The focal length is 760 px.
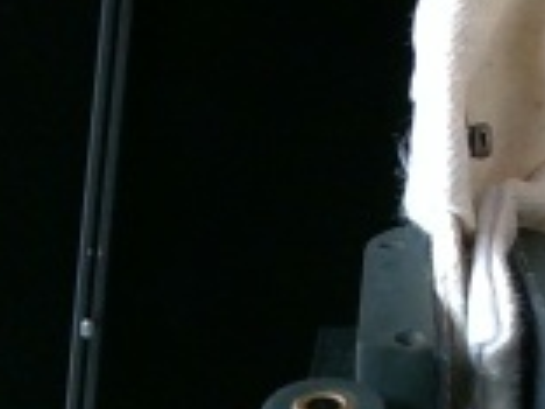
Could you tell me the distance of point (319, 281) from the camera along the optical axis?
1179mm

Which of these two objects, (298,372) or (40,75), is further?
(298,372)

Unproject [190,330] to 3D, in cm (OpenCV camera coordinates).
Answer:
(-11.7, 18.7, 115.1)

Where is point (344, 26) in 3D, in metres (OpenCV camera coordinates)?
(0.108, -0.260, 1.124)

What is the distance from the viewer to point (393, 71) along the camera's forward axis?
1148 mm

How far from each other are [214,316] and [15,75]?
16.68 inches

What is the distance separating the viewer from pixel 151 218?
1.113m

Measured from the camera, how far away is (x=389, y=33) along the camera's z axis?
44.80 inches

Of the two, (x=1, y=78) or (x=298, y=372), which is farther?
(x=298, y=372)

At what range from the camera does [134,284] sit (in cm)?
112.3

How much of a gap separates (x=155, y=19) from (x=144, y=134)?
0.155 m

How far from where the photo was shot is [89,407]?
44.51 inches

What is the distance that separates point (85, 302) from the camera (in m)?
1.109

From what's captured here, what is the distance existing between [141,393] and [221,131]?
1.322 ft

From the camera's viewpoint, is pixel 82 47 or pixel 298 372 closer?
pixel 82 47

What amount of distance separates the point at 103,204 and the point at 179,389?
0.985 ft

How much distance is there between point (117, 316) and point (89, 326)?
40mm

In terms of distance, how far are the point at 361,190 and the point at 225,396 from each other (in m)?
0.380

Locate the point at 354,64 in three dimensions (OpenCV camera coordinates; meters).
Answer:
(0.124, -0.207, 1.135)

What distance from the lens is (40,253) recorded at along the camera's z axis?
3.590 feet

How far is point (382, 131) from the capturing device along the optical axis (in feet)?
3.798
